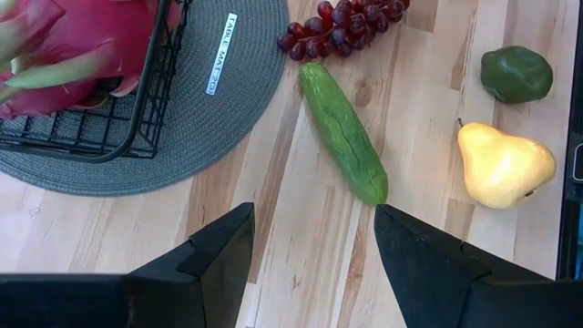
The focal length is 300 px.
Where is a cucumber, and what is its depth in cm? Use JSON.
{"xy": [339, 126], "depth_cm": 28.3}
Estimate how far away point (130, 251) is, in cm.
28.2
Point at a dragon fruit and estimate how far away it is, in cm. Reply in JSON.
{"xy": [76, 41], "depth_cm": 18.2}
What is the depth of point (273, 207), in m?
0.300
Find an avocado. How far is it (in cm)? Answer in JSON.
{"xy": [516, 69], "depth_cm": 30.1}
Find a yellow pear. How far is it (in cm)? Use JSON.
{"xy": [508, 163], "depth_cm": 26.2}
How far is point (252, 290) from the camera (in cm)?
28.7
